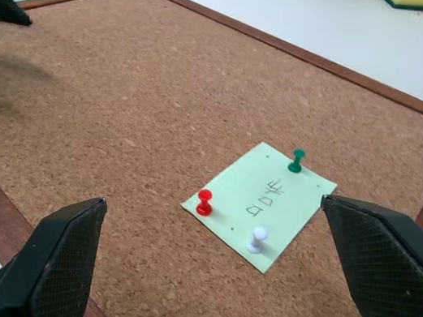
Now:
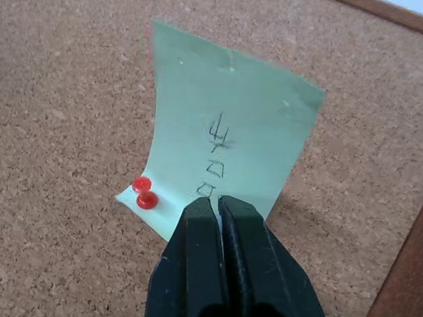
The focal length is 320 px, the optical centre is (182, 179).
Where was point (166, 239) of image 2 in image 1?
[222, 238]
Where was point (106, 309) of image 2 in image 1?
[179, 283]
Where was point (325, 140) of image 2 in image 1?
[335, 177]
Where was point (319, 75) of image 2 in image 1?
[328, 130]
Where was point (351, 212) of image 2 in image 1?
hidden
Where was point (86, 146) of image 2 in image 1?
[153, 167]
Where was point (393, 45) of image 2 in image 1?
[383, 113]
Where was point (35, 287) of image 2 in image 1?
[123, 264]
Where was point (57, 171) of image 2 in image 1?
[132, 183]
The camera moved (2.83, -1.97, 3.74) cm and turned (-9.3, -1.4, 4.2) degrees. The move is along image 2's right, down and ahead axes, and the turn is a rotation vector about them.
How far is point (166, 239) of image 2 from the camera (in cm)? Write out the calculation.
Same point in image 1: (222, 238)
Lens distortion: small
Corrected for the turn = (222, 238) rotated by (9.3, 1.4, -4.2) degrees = (232, 182)
Disparity in x = 232 − 166 = 66 px
Pixels from centre = 232 − 182 = 50 px
Depth = (focal length × move right − pixels from centre × move ahead) / disparity = (320 × 2.83 − 50 × 3.74) / 66 = (905.6 − 187) / 66 = 718.6 / 66 = 10.9 cm
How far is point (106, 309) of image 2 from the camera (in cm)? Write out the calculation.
Same point in image 1: (179, 283)
Lens distortion: small
Corrected for the turn = (179, 283) rotated by (9.3, 1.4, -4.2) degrees = (192, 228)
Disparity in x = 192 − 106 = 86 px
Pixels from centre = 192 − 182 = 10 px
Depth = (focal length × move right − pixels from centre × move ahead) / disparity = (320 × 2.83 − 10 × 3.74) / 86 = (905.6 − 37.4) / 86 = 868.2 / 86 = 10.1 cm
